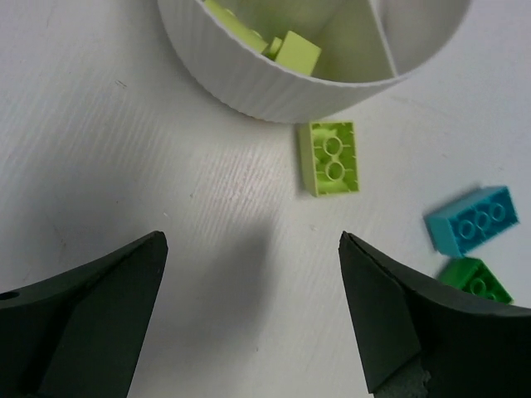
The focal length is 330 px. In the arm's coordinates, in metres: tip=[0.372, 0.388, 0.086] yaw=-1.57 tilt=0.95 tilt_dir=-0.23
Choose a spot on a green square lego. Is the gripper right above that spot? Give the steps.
Green square lego: at (327, 144)
Where the gripper would land: (224, 232)
Gap right in the picture ≈ 0.065 m
Gap up in the picture ≈ 0.059 m
Picture right, in the arm's axes = (cos(yaw), sin(yaw)) = (cos(-1.57), sin(-1.57)) = (0.001, -1.000)
Picture up, in the arm's axes = (-sin(yaw), cos(yaw)) = (1.000, 0.001)
Move = gap right * picture right + gap up * picture up = 0.065 * (0.001, -1.000) + 0.059 * (1.000, 0.001) = (0.059, -0.065) m
Goal = tip + move = (0.372, 0.388) + (0.059, -0.065) = (0.431, 0.323) m
Distance to move = sqrt(0.059^2 + (-0.065)^2) = 0.088 m
Lined up (within 0.02 m)? 0.088 >= 0.02, so no
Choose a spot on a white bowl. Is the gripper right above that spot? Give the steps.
White bowl: at (375, 43)
Where the gripper would land: (224, 232)
Gap right in the picture ≈ 0.045 m
Gap up in the picture ≈ 0.085 m
Picture right, in the arm's axes = (cos(yaw), sin(yaw)) = (cos(-1.57), sin(-1.57)) = (0.001, -1.000)
Picture up, in the arm's axes = (-sin(yaw), cos(yaw)) = (1.000, 0.001)
Move = gap right * picture right + gap up * picture up = 0.045 * (0.001, -1.000) + 0.085 * (1.000, 0.001) = (0.085, -0.045) m
Goal = tip + move = (0.372, 0.388) + (0.085, -0.045) = (0.457, 0.343) m
Distance to move = sqrt(0.085^2 + (-0.045)^2) = 0.096 m
Lined up (within 0.02 m)? 0.096 >= 0.02, so no
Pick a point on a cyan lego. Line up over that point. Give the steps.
Cyan lego: at (469, 221)
Where the gripper would land: (224, 232)
Gap right in the picture ≈ 0.177 m
Gap up in the picture ≈ 0.007 m
Picture right, in the arm's axes = (cos(yaw), sin(yaw)) = (cos(-1.57), sin(-1.57)) = (0.001, -1.000)
Picture up, in the arm's axes = (-sin(yaw), cos(yaw)) = (1.000, 0.001)
Move = gap right * picture right + gap up * picture up = 0.177 * (0.001, -1.000) + 0.007 * (1.000, 0.001) = (0.007, -0.177) m
Goal = tip + move = (0.372, 0.388) + (0.007, -0.177) = (0.379, 0.211) m
Distance to move = sqrt(0.007^2 + (-0.177)^2) = 0.177 m
Lined up before the move (within 0.02 m)? 0.177 >= 0.02, so no
